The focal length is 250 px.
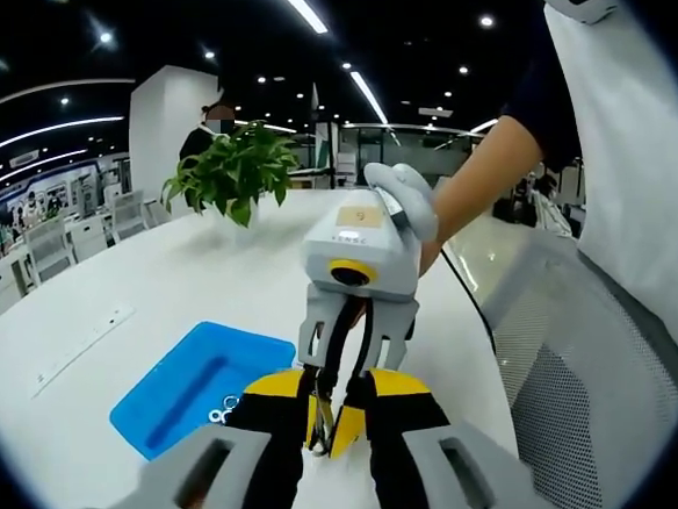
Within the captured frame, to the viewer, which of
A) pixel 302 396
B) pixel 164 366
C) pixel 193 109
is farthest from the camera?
pixel 193 109

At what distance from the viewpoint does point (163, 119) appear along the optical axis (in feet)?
7.147

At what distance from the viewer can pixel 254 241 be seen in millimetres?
673

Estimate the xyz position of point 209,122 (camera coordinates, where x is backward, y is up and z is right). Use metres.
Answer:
(-1.269, 0.866, -0.838)

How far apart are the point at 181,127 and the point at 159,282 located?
126.83 inches

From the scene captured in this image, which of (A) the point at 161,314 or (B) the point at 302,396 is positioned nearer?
(B) the point at 302,396

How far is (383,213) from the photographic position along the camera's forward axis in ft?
0.438

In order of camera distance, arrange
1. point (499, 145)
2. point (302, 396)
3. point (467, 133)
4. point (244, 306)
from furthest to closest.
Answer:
point (467, 133) > point (244, 306) > point (499, 145) > point (302, 396)

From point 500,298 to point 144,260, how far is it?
843 millimetres

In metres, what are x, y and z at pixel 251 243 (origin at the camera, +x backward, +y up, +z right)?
(-0.657, 0.032, -0.245)

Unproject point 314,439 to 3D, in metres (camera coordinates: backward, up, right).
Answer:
(-0.138, -0.133, -0.017)

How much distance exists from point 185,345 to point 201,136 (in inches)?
59.72

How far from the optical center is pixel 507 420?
0.159 meters

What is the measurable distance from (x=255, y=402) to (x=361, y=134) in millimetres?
6049

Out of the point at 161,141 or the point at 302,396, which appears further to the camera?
the point at 161,141

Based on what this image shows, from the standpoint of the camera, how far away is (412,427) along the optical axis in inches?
2.47

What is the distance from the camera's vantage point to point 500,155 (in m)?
0.200

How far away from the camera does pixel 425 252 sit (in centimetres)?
20.3

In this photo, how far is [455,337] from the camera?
0.959 ft

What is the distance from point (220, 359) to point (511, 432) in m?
0.330

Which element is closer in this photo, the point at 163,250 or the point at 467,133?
the point at 163,250

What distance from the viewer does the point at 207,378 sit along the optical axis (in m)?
0.221

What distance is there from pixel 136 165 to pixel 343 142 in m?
4.479
